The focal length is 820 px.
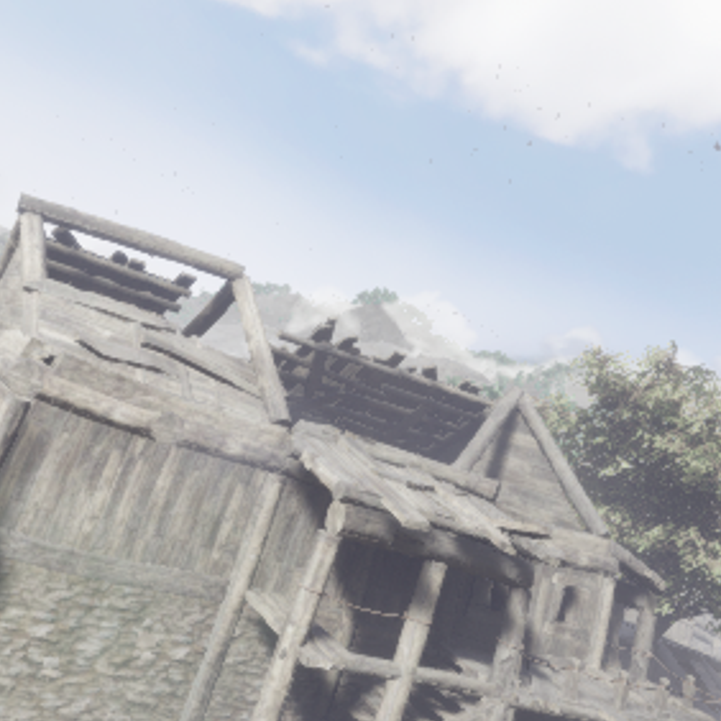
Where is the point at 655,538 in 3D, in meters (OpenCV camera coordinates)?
(8.85, 5.39, 25.25)

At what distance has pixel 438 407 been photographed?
24071 mm

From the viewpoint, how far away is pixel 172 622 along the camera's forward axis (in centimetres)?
1420

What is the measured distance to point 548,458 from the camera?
22021mm

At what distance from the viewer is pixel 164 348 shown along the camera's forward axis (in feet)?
48.6

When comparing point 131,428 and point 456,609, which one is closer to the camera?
point 131,428

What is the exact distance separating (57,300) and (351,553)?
24.0ft

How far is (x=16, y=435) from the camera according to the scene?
1257 centimetres

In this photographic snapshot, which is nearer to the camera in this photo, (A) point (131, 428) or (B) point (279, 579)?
(A) point (131, 428)

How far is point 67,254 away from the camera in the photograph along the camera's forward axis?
1804 cm

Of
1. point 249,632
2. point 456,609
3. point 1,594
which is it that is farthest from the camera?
point 456,609

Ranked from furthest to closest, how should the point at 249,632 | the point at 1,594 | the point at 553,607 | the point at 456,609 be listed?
the point at 553,607 → the point at 456,609 → the point at 249,632 → the point at 1,594

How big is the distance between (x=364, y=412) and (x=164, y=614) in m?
11.1

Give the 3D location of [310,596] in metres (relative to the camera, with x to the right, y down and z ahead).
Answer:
(-0.83, 3.77, 13.07)

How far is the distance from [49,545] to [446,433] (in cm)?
1473

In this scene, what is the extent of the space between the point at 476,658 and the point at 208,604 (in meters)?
5.83

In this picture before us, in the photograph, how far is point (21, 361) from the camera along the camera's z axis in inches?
498

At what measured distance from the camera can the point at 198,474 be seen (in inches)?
566

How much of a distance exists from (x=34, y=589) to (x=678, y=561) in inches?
790

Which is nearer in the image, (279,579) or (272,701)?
(272,701)

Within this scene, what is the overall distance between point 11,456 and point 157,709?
16.9 feet

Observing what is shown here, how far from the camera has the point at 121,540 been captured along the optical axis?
13621mm

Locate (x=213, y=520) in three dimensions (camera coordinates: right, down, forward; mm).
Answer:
(-2662, 2862, 14564)
